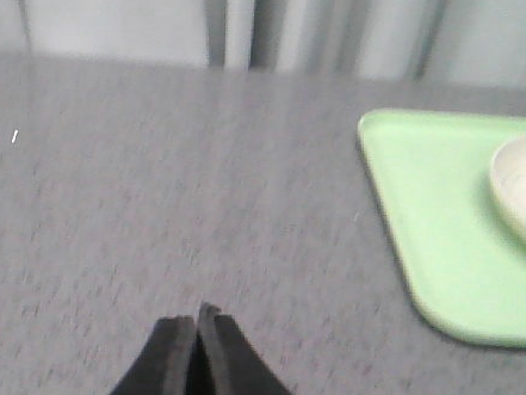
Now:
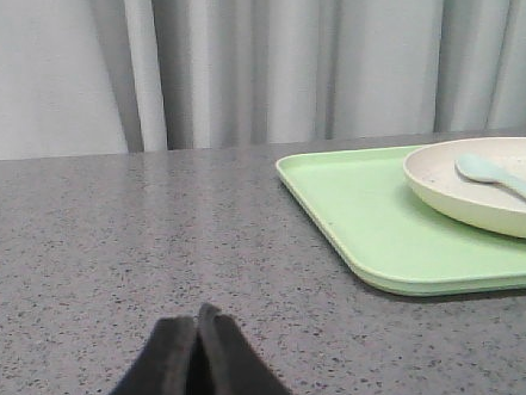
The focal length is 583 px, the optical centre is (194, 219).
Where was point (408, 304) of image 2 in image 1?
[458, 345]
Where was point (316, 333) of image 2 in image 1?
[367, 368]
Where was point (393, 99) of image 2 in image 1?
[502, 47]
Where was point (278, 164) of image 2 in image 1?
[361, 122]
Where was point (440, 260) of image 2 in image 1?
[501, 294]
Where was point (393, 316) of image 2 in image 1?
[441, 361]
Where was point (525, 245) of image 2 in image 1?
out of view
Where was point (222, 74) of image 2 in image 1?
out of view
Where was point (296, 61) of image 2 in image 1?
out of view
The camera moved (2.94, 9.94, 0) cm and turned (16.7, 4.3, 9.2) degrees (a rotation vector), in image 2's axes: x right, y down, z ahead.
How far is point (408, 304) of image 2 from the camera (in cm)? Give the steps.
In image 1: (458, 345)
Lens distortion: small
Corrected for the turn = (458, 345) rotated by (-16.7, -4.3, -9.2) degrees = (462, 486)
Parallax in y = 486 - 304 = 182 px
Pixels from centre = 486 - 219 = 267 px
Depth = (focal length · move down - pixels from centre · move ahead) / parallax = (583 · 9.94 - 267 · 0) / 182 = (5795.02 - 0) / 182 = 5795.02 / 182 = 31.8 cm
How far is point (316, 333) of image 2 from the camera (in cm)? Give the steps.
In image 1: (367, 368)
Lens distortion: small
Corrected for the turn = (367, 368) rotated by (-16.7, -4.3, -9.2) degrees = (376, 532)
Parallax in y = 532 - 333 = 199 px
Pixels from centre = 532 - 219 = 313 px
Depth = (focal length · move down - pixels from centre · move ahead) / parallax = (583 · 9.94 - 313 · 0) / 199 = (5795.02 - 0) / 199 = 5795.02 / 199 = 29.1 cm
